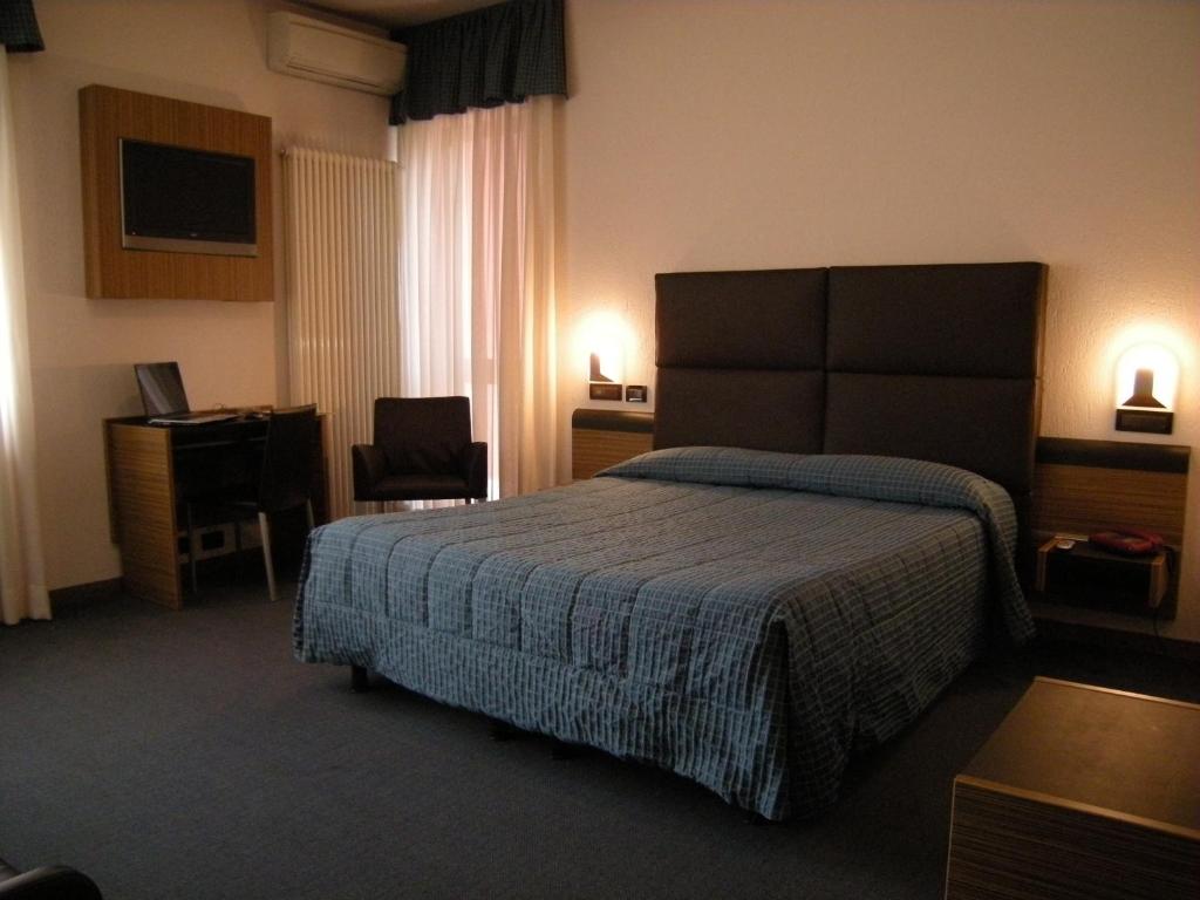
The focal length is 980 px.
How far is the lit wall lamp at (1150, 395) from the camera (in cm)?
349.4
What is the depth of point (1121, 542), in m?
3.393
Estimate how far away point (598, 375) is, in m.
4.887
